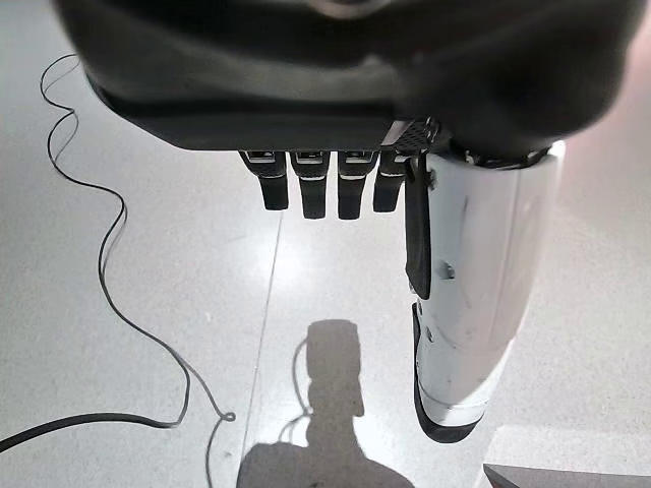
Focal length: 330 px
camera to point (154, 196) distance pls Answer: 26.1 inches
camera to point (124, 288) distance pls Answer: 22.0 inches
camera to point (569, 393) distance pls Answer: 19.2 inches
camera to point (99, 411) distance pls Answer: 18.2 inches
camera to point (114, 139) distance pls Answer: 29.3 inches
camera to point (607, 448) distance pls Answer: 17.8 inches
